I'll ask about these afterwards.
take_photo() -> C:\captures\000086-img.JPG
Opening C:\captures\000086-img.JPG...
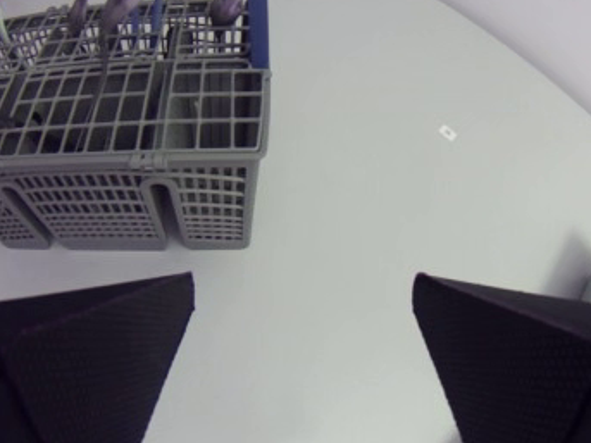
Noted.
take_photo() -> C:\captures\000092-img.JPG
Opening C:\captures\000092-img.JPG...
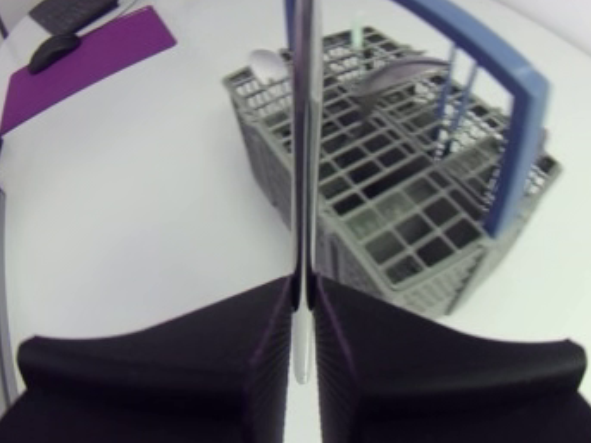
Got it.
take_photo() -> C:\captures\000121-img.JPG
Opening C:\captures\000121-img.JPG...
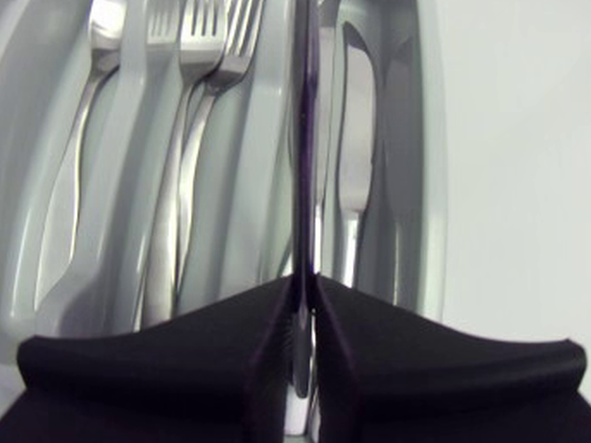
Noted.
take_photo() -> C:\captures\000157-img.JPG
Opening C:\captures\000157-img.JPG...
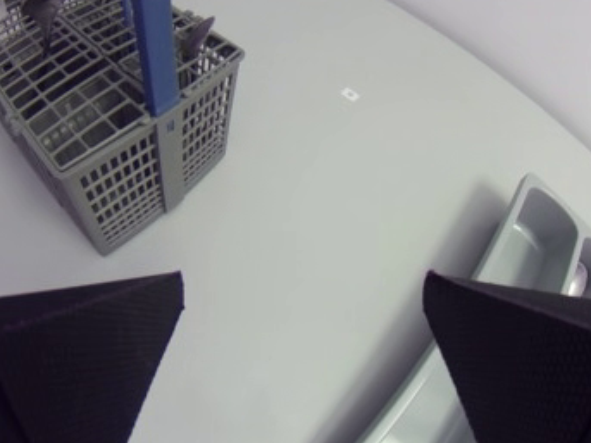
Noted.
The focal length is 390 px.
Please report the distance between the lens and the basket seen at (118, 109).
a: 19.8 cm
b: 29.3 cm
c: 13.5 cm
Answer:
a
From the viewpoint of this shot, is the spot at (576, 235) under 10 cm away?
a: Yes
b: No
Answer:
b
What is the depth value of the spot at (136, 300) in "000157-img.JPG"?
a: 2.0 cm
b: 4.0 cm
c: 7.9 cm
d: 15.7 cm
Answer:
c
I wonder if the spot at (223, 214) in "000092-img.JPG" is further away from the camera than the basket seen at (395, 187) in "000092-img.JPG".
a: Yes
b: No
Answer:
a
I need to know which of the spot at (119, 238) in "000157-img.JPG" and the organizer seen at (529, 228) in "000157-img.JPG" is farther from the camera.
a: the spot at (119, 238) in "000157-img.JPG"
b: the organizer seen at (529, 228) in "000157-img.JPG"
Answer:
b
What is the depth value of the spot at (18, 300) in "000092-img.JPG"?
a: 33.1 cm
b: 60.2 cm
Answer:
a
